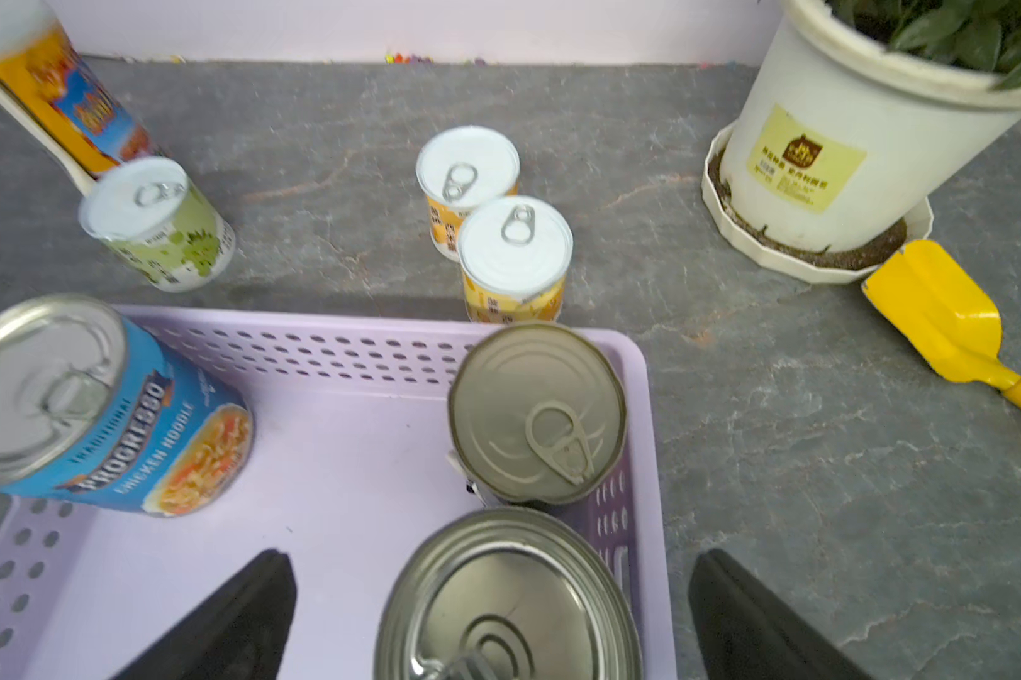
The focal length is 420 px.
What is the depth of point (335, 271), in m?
0.35
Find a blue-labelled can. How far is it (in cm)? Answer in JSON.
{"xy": [66, 411], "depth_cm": 18.2}
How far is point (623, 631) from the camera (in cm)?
13.8
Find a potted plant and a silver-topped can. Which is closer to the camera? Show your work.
Potted plant: pixel (909, 60), depth ≈ 20.6 cm
Silver-topped can: pixel (507, 638), depth ≈ 14.0 cm
Comparison: 14.0 < 20.6
Closer to the camera: silver-topped can
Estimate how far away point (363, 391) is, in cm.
29.5
